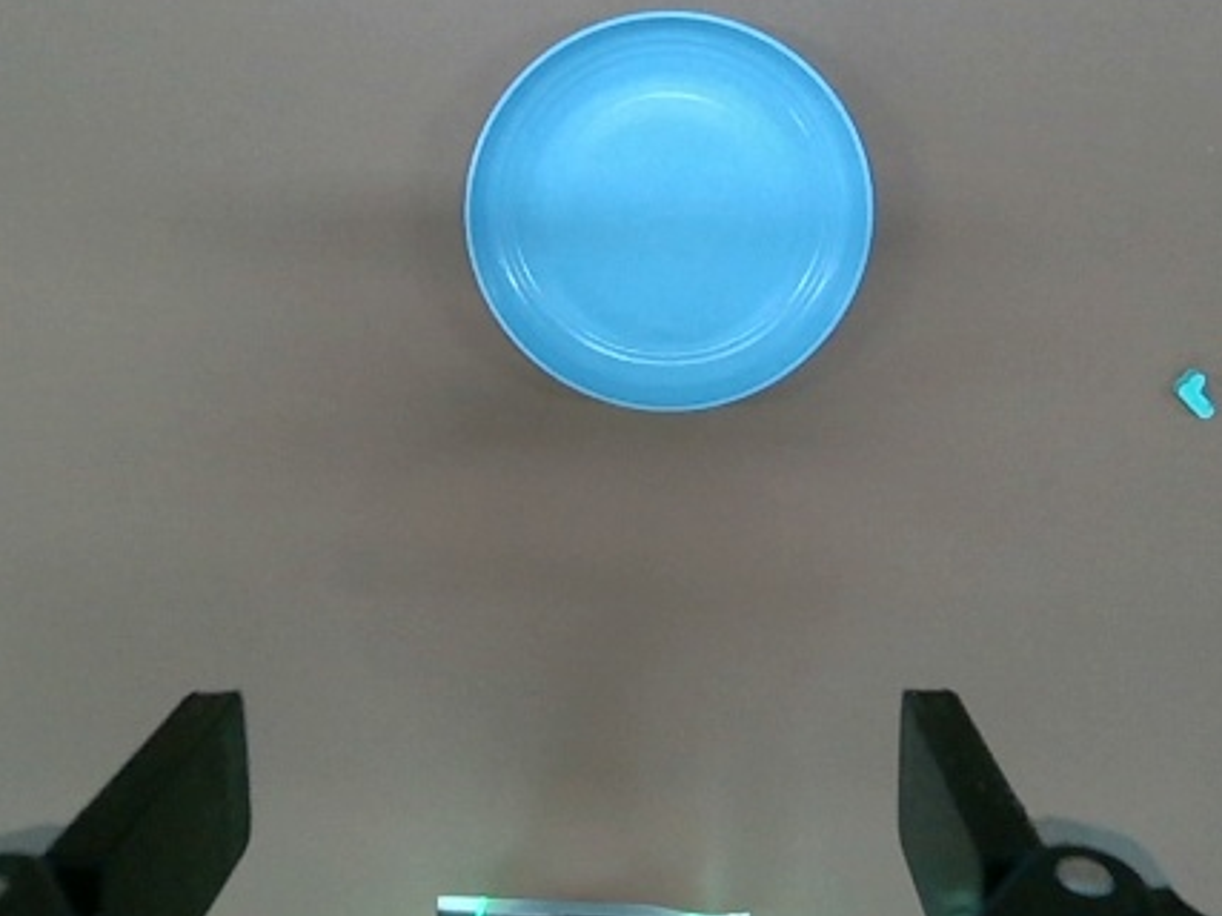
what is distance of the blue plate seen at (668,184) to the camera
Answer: Roughly 55 cm from the viewpoint.
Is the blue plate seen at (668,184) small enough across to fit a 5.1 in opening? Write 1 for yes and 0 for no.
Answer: 0
